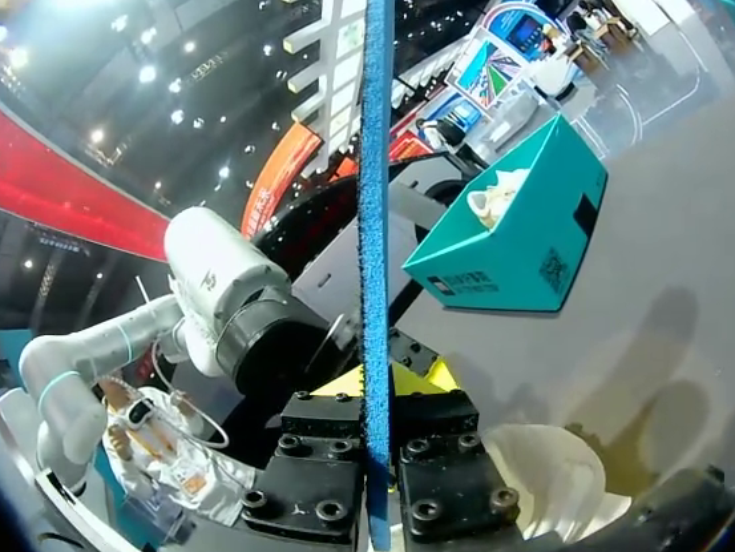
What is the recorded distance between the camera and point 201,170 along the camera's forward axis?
205.20 inches

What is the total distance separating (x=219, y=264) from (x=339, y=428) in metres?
0.225

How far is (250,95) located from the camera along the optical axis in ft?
15.740

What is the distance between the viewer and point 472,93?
19.026 feet

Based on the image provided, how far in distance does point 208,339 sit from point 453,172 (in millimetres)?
3044

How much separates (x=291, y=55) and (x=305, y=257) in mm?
5243

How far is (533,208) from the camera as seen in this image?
0.958 ft

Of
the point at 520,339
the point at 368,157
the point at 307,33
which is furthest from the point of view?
the point at 307,33

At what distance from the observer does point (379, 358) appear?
0.071 meters

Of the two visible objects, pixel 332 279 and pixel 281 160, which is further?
pixel 281 160

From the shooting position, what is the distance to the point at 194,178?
205.21 inches

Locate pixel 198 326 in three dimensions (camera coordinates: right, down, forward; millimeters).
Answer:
(-190, 58, 273)

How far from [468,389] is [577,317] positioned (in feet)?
0.581

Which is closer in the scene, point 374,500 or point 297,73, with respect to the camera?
point 374,500

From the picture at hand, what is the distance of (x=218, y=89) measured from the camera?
416.7 cm

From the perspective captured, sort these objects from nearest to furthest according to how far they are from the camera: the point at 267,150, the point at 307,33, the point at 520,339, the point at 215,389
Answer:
1. the point at 520,339
2. the point at 215,389
3. the point at 307,33
4. the point at 267,150

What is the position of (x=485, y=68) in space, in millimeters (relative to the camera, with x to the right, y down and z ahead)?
(2848, -5051, 5059)

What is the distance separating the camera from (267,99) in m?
5.194

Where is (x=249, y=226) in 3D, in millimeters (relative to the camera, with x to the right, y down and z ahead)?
(-2724, -1105, 6010)

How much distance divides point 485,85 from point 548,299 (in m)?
7.439

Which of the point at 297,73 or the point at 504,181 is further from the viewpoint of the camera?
the point at 297,73

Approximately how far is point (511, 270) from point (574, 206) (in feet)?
0.482

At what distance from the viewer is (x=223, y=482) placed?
0.815 metres
